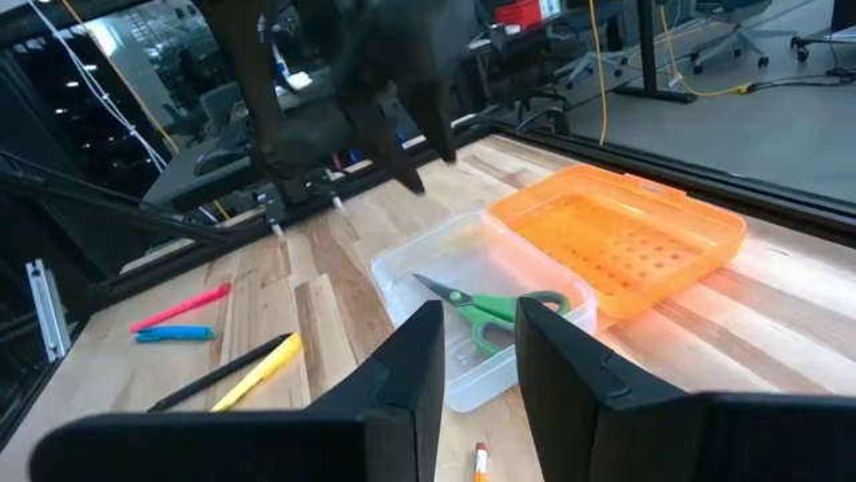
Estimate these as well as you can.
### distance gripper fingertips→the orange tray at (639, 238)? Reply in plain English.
Right now, the orange tray is 33.3 centimeters from the gripper tips.

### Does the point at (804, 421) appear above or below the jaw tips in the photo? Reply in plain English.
The point at (804, 421) appears below the jaw tips in the photo.

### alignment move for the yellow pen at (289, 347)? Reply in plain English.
The planar move that aligns the end effector with the yellow pen at (289, 347) is 15.3 centimeters left and 18.9 centimeters down.

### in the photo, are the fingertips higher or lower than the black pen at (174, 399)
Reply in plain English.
The fingertips are higher in the photo.

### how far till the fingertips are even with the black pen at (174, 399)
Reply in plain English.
The approach-axis offset between the TCP and the black pen at (174, 399) is 23.4 centimeters.

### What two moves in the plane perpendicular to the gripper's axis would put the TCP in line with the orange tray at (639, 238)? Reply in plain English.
The in-plane displacement from the gripper axis to the orange tray at (639, 238) amounts to 17.5 centimeters right and 8.1 centimeters down.

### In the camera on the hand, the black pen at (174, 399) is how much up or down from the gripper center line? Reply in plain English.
The up/down move of the end effector in its own frame that lines it up with the black pen at (174, 399) is 23.1 centimeters down.

